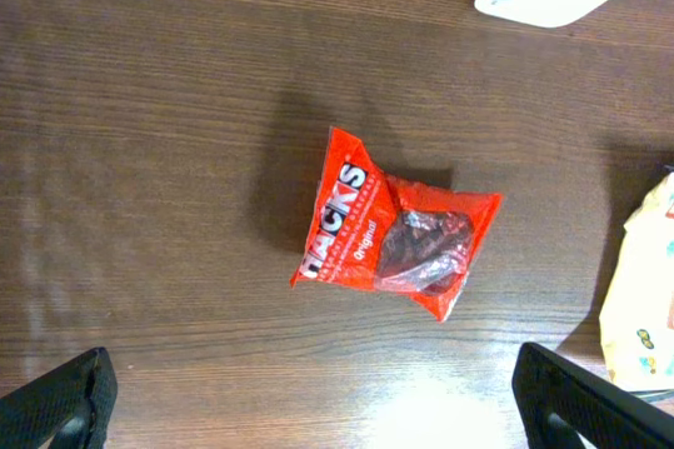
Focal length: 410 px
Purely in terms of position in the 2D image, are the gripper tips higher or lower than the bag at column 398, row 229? lower
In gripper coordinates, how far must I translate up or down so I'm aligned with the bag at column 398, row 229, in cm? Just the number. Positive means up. -6.5
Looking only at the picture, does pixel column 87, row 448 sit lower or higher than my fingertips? lower
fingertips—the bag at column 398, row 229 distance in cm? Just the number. 22.0
